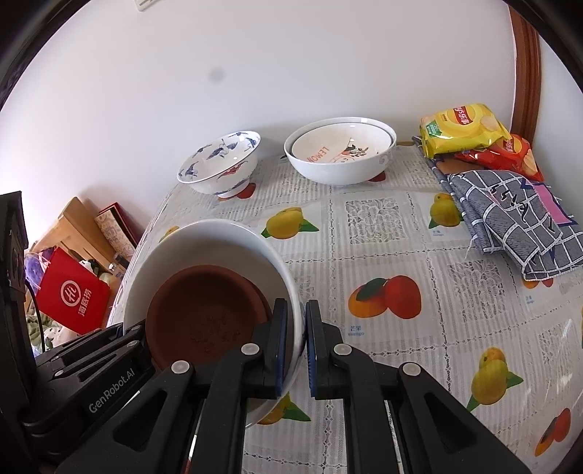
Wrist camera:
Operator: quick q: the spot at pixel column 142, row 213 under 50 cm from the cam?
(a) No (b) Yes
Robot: a
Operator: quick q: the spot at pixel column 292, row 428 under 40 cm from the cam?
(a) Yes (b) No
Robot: a
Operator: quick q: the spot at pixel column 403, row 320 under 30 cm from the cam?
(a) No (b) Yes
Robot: b
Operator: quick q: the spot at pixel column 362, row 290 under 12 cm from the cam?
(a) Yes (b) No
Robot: b
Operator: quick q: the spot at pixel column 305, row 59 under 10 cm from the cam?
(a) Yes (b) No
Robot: b
